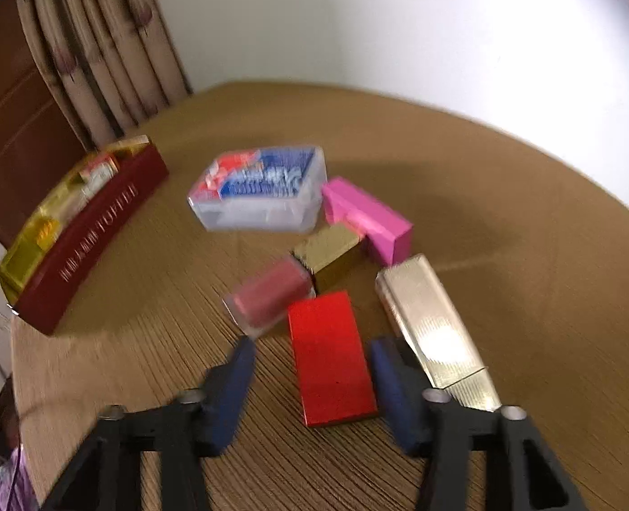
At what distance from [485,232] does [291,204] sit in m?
0.13

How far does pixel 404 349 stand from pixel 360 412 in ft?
0.10

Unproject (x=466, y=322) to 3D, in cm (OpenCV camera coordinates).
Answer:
(7.9, 3.3, 12.4)

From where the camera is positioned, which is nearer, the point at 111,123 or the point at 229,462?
the point at 229,462

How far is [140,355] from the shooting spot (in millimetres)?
143

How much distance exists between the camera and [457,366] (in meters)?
0.09

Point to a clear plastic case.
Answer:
(260,195)

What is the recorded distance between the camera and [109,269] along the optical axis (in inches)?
8.02

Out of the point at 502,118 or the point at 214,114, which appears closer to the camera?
the point at 502,118

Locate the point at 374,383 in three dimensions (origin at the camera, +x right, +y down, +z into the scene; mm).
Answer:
(23, 49, 97)

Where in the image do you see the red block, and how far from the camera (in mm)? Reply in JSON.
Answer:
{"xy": [330, 358], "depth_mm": 106}

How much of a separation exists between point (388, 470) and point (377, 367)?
0.05m

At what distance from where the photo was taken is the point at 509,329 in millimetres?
116

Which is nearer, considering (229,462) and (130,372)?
(229,462)

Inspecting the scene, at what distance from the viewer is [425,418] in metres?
0.06

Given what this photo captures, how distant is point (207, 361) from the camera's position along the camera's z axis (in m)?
0.14

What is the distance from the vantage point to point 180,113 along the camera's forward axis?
0.49m

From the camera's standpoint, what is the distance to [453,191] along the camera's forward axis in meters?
0.19

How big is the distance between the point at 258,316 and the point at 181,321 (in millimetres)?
60
